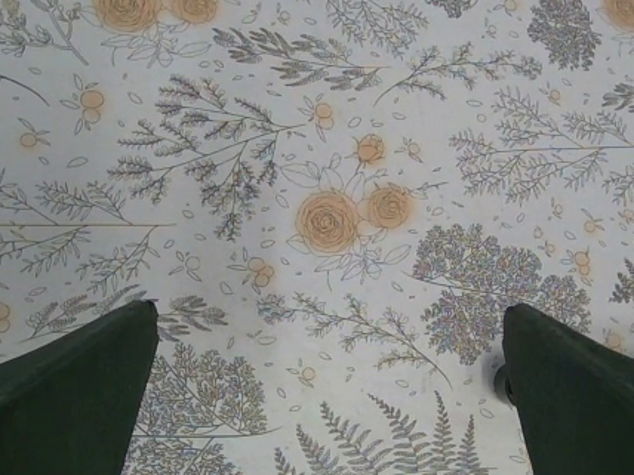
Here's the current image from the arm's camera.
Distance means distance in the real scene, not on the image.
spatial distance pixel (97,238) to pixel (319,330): 13.9 cm
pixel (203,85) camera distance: 35.7 cm
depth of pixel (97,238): 33.2 cm
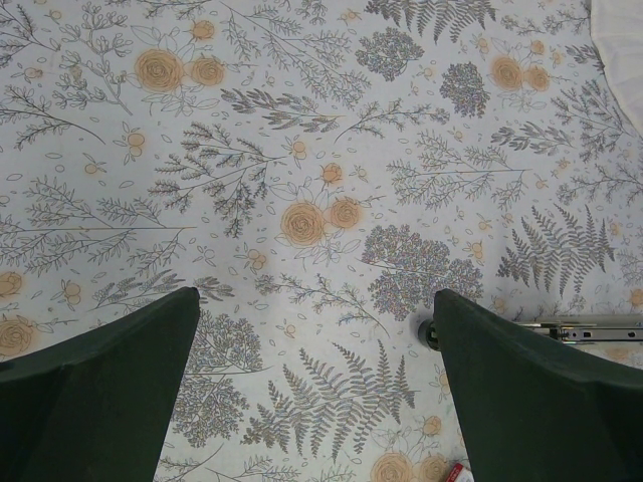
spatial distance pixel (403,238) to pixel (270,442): 21.4 cm
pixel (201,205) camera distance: 33.1 cm
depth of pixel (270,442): 32.3 cm
